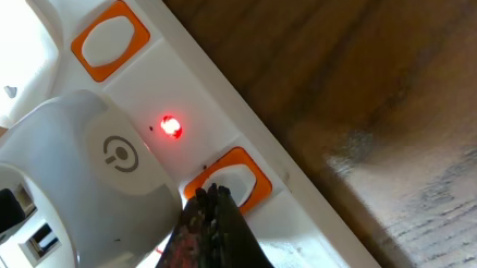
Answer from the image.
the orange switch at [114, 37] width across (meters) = 0.015
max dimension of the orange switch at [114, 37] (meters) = 0.022
